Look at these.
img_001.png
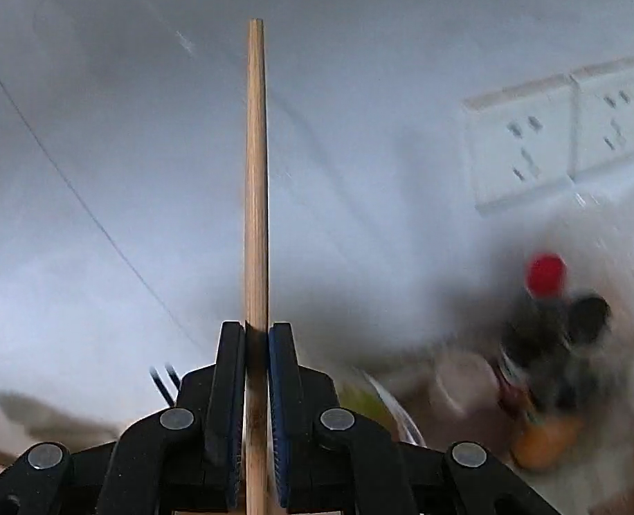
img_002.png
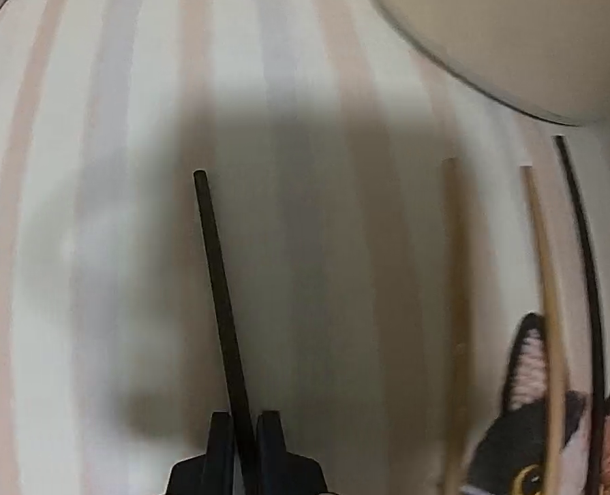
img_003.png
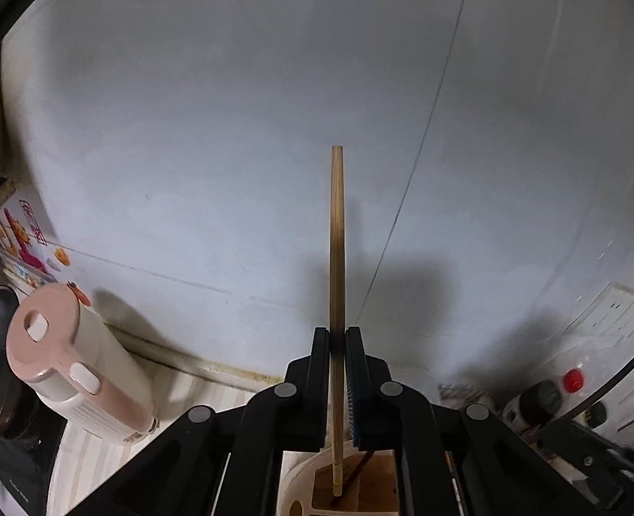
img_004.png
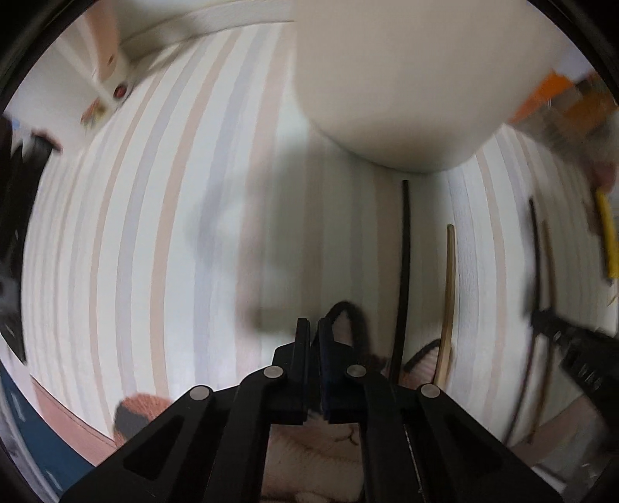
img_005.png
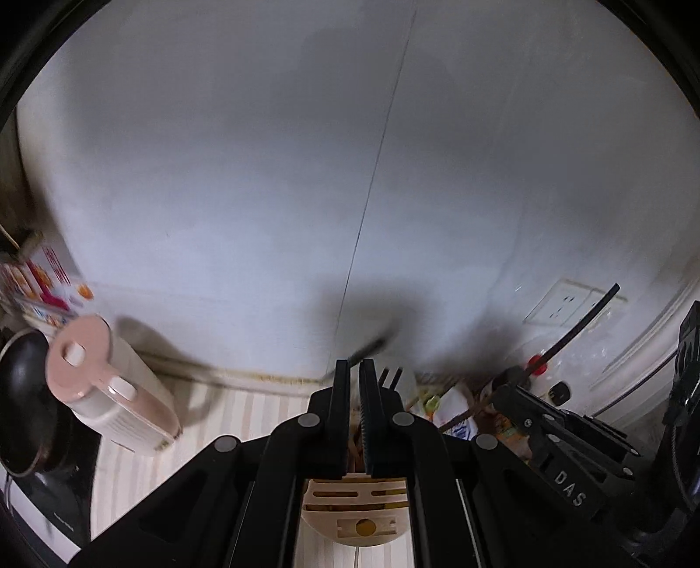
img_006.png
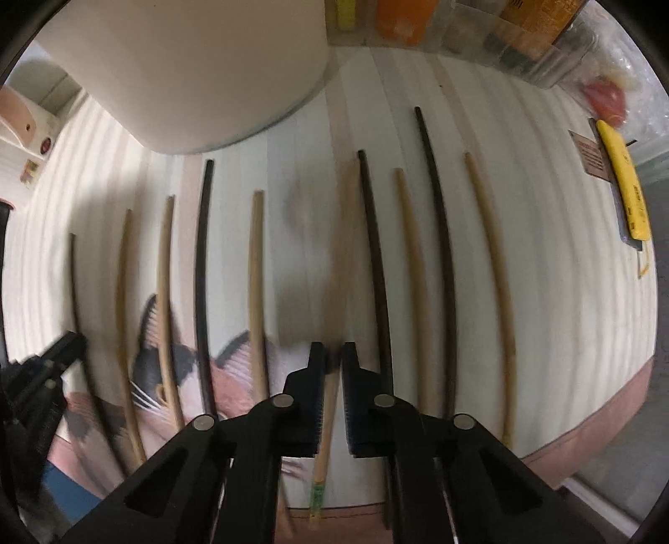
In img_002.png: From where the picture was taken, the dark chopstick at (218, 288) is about 139mm away.
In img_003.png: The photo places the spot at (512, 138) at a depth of 120mm.
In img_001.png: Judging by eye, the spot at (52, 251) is 293mm from the camera.
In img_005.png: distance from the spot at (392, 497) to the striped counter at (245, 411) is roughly 321mm
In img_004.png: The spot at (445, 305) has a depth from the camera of 147mm.
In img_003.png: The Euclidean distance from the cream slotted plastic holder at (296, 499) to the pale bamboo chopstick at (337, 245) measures 194mm.
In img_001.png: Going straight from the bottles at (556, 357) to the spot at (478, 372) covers 126mm.
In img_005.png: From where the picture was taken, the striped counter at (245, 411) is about 427mm away.
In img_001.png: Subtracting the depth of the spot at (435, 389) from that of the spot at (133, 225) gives -114mm.
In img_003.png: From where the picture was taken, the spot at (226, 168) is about 165mm away.
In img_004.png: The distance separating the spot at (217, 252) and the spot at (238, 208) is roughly 32mm.
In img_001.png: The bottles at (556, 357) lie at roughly 286mm from the camera.
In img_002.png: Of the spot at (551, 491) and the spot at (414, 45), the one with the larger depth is the spot at (414, 45).
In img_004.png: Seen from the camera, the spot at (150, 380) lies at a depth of 130mm.
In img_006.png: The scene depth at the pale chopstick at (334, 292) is 131mm.
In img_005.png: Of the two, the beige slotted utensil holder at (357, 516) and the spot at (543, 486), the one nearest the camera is the spot at (543, 486).
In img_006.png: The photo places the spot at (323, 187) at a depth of 132mm.
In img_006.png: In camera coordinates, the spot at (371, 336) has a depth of 130mm.
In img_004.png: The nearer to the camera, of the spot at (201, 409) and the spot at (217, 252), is the spot at (201, 409).
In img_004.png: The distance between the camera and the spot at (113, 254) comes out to 142mm.
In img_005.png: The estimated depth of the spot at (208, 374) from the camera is 421mm.
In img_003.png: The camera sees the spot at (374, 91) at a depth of 122mm.
